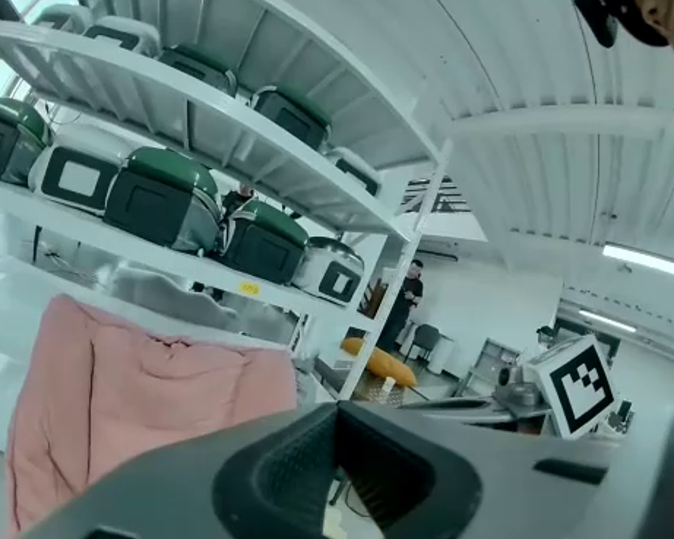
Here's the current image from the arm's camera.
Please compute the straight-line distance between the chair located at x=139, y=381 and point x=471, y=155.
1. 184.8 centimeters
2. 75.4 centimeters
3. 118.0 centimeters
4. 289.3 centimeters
4
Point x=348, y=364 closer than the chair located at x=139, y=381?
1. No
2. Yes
1
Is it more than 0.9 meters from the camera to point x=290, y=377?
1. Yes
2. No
2
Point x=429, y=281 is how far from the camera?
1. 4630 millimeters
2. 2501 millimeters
1
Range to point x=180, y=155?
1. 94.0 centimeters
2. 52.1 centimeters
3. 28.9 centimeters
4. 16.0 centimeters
2
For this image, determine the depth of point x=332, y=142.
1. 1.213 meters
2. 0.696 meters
1
